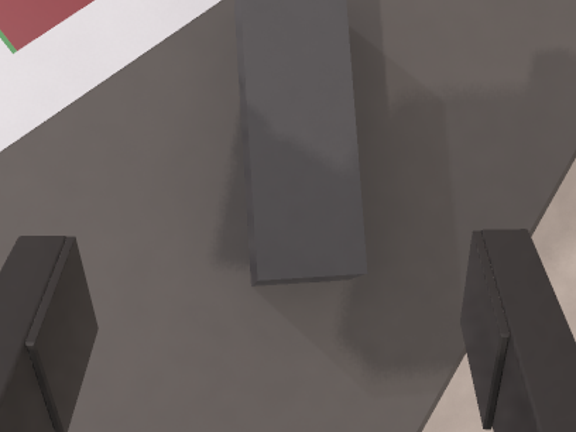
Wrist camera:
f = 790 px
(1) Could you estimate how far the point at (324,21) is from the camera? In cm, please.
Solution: 21.4
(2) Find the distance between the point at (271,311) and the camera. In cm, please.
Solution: 23.2
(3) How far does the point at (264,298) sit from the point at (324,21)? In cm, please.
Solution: 8.1
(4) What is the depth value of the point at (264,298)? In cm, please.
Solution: 23.2
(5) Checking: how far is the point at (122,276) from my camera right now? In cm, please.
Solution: 22.9
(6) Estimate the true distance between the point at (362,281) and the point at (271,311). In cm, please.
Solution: 2.9
